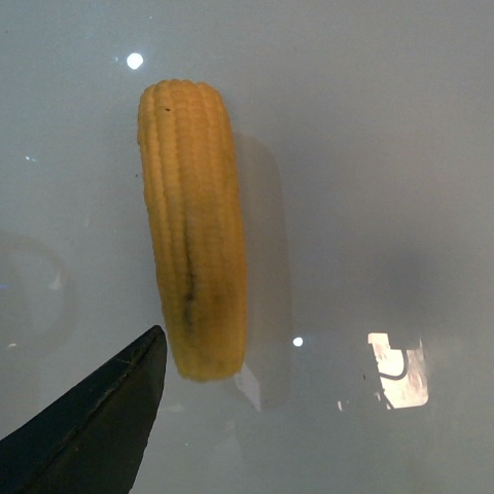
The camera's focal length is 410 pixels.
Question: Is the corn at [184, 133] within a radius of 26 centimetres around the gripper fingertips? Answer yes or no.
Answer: yes

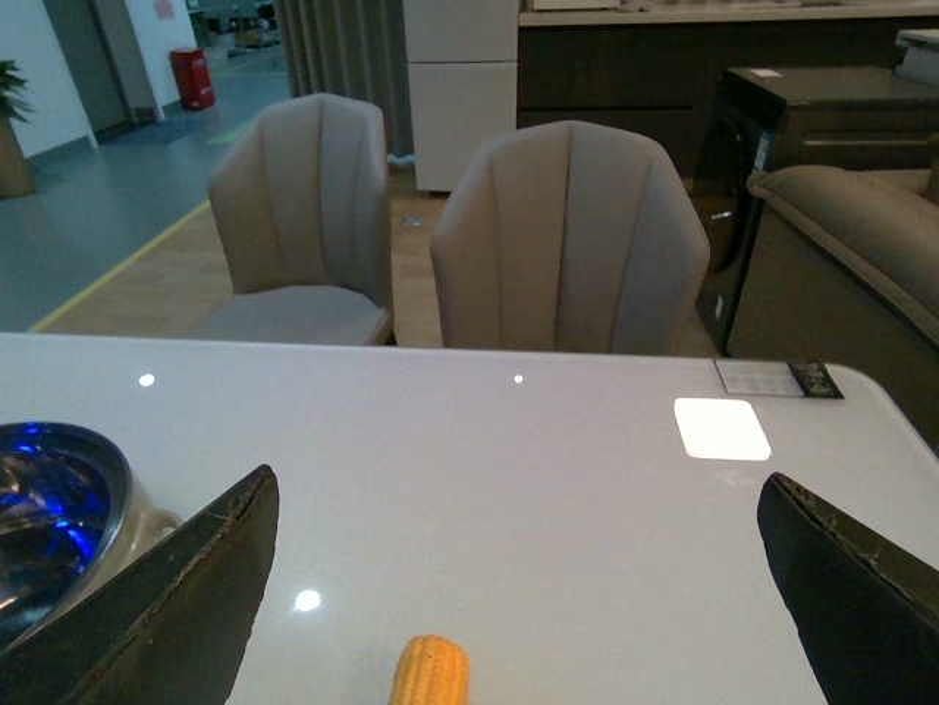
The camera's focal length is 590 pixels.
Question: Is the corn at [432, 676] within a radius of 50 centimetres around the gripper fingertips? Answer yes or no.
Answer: yes

